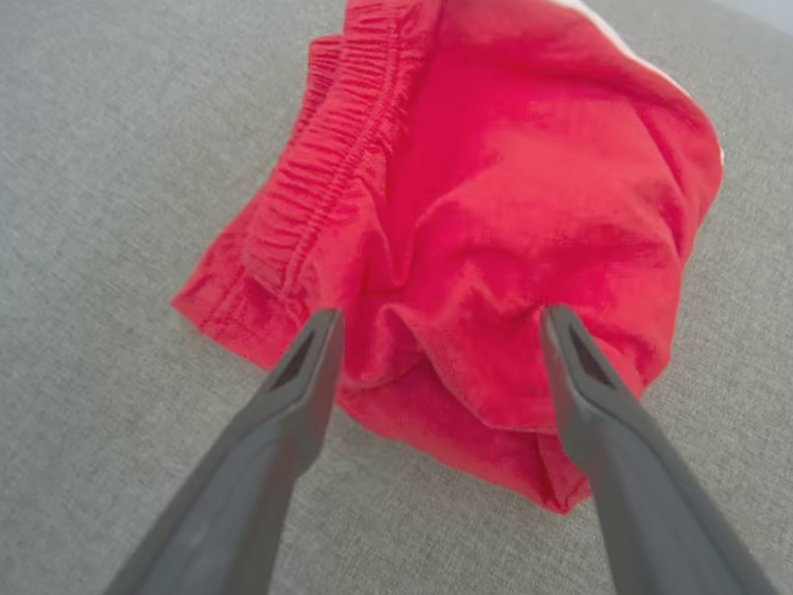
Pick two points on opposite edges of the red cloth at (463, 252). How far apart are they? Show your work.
Physical span ≈ 15.0 cm
Edge pixels: (369, 427), (591, 14)
Apparent span = sqrt((591 - 369)^2 + (427 - 14)^2) = 469 px
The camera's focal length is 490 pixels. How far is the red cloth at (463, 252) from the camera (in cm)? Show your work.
Depth = focal length * physical span / apparent span = 490 * 15.0 / 469 = 15.7 cm
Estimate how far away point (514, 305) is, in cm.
14.2
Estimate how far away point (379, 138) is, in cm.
15.9
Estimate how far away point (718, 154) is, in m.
0.181
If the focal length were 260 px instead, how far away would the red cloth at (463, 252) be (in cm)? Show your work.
Depth = focal length * physical span / apparent span = 260 * 15.0 / 469 = 8.3 cm
